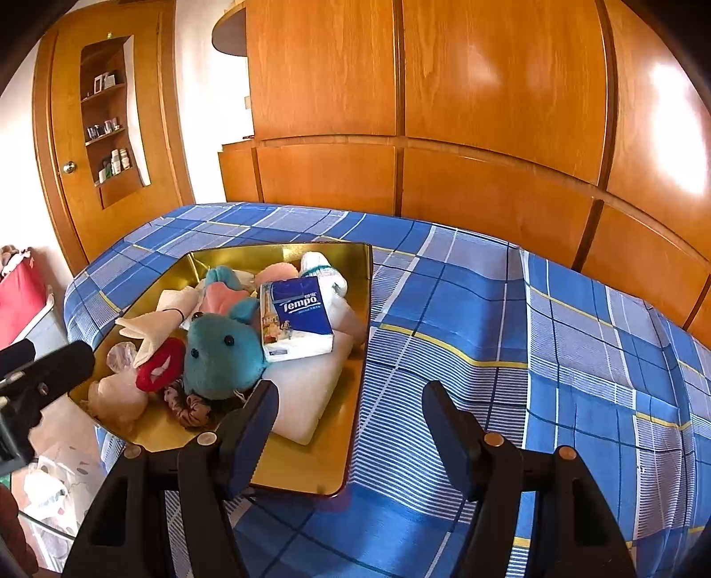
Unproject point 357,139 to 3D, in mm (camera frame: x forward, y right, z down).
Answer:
(467, 15, -338)

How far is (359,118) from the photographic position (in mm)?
432

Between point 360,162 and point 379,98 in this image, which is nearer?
point 379,98

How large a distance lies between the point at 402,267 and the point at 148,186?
1.810m

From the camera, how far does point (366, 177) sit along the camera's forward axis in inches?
19.93

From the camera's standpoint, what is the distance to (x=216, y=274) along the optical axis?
0.267m

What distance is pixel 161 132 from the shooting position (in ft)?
3.878

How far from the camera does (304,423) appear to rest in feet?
0.587

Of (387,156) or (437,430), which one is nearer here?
(437,430)

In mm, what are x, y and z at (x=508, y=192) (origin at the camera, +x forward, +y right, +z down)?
(386, 276, -204)

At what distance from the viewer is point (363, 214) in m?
0.509

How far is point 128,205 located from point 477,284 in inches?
73.73

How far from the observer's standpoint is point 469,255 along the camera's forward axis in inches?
15.33

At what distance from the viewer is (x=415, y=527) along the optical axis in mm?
134

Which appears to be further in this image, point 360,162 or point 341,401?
point 360,162

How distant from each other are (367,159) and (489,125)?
24.6 centimetres

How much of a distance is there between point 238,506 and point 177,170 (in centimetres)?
201.1

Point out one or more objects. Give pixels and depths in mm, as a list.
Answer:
- white sock [322,271]: 268 mm
- tissue pack [297,317]: 202 mm
- red lips-shaped cushion [161,365]: 194 mm
